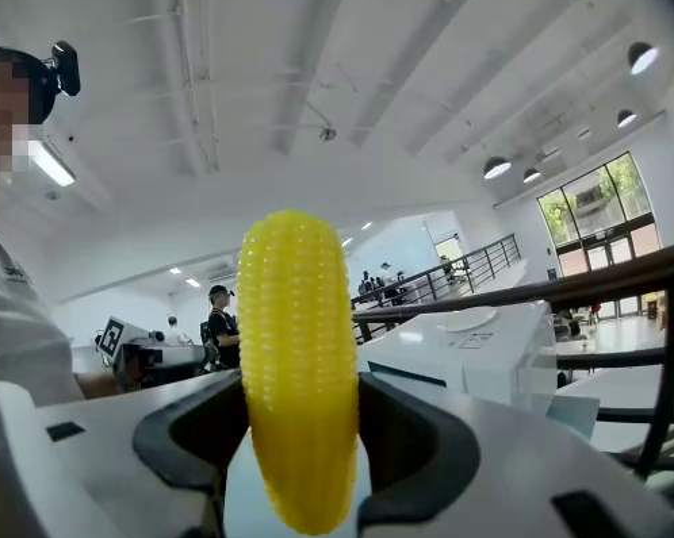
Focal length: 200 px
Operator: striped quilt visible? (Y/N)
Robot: N
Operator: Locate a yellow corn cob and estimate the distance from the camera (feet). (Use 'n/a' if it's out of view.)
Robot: (297, 362), 0.2ft
